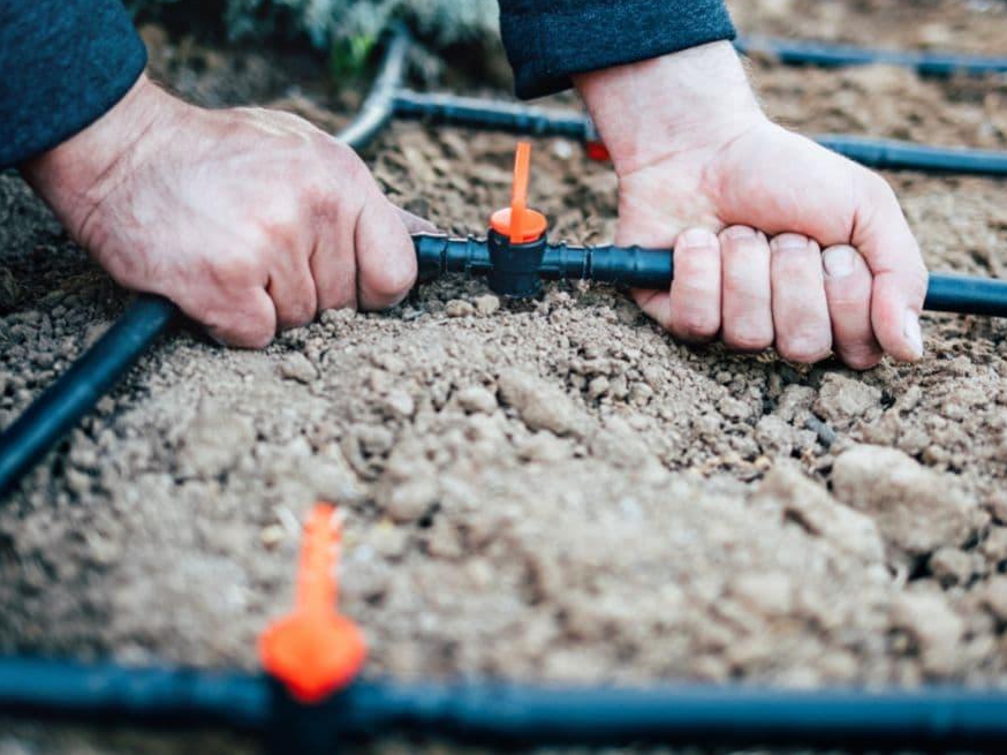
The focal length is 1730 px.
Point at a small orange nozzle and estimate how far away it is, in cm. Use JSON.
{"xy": [313, 621], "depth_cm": 55.6}
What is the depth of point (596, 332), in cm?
81.3
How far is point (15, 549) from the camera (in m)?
0.653
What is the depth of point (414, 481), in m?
0.694
